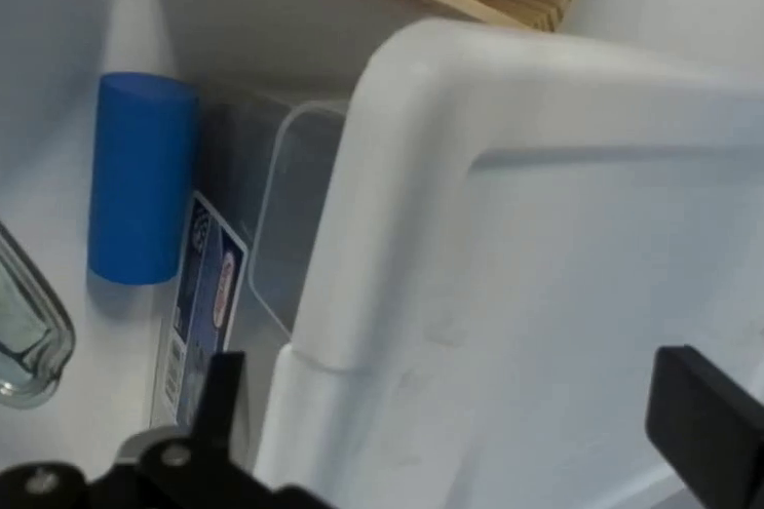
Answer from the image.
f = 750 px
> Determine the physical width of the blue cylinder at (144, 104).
Around 3.0 cm
